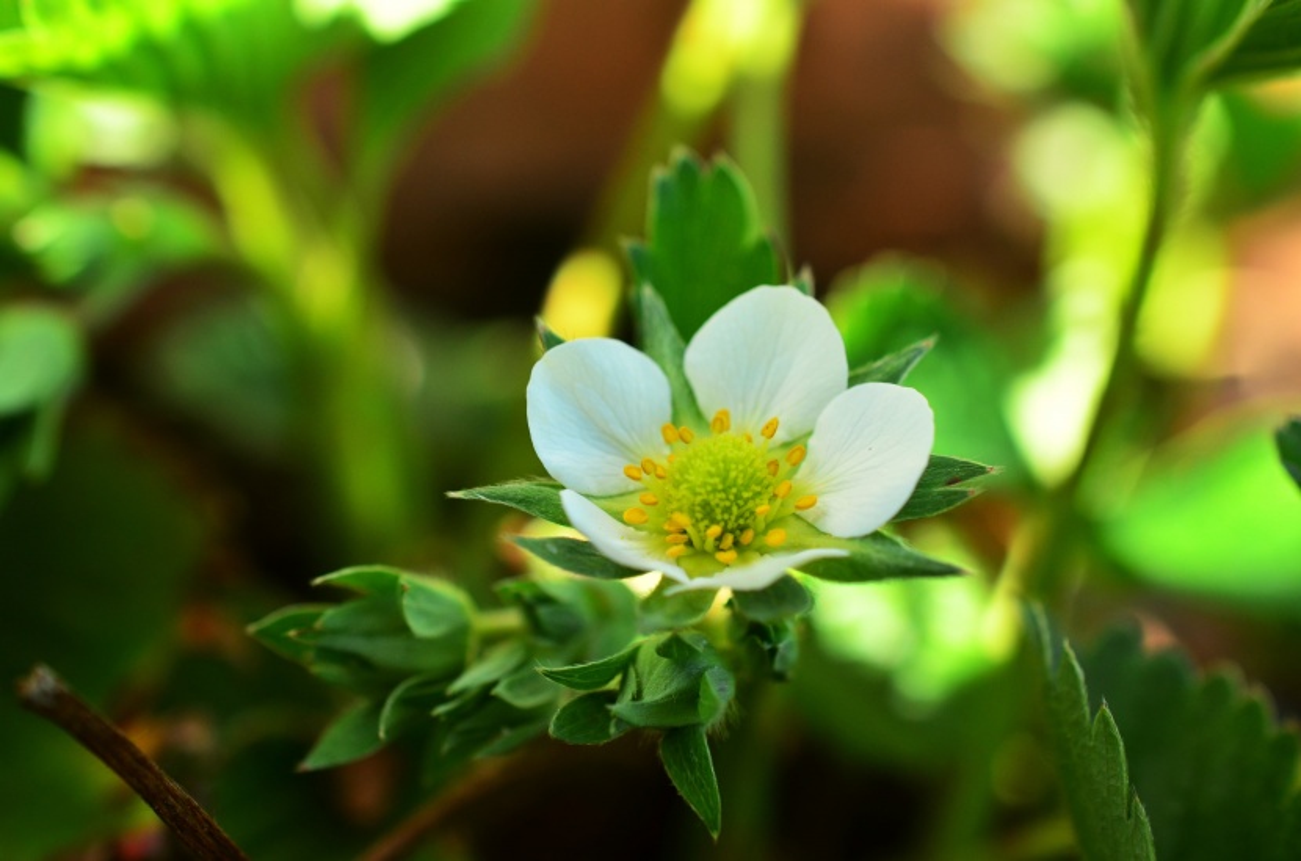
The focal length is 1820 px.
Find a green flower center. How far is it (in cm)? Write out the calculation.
Position in the image: (717, 494)
Opposite edges: (624, 516), (798, 469)
Span in pixels = √((798 − 624)² + (516 − 469)²) = 180 px
Real span ≈ 1.2 cm
Depth = focal length × real span ÷ span in pixels = 1820 × 1.2 ÷ 180 = 12.1 cm
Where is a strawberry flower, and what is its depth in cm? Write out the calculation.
Position in the image: (734, 457)
Opposite edges: (536, 447), (931, 444)
Span in pixels = √((931 − 536)² + (447 − 444)²) = 395 px
Real span ≈ 2.6 cm
Depth = focal length × real span ÷ span in pixels = 1820 × 2.6 ÷ 395 = 12.0 cm
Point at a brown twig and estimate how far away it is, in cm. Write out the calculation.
Position in the image: (127, 764)
Opposite edges: (28, 675), (246, 860)
Span in pixels = √((246 − 28)² + (860 − 675)²) = 286 px
Real span ≈ 1.8 cm
Depth = focal length × real span ÷ span in pixels = 1820 × 1.8 ÷ 286 = 11.5 cm
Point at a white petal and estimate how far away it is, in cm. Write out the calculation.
Position in the image: (757, 571)
Opposite edges: (668, 593), (847, 551)
Span in pixels = √((847 − 668)² + (593 − 551)²) = 184 px
Real span ≈ 1.1 cm
Depth = focal length × real span ÷ span in pixels = 1820 × 1.1 ÷ 184 = 10.9 cm
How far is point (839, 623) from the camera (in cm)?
16.6
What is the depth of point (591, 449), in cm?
11.9
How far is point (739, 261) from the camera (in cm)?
13.2
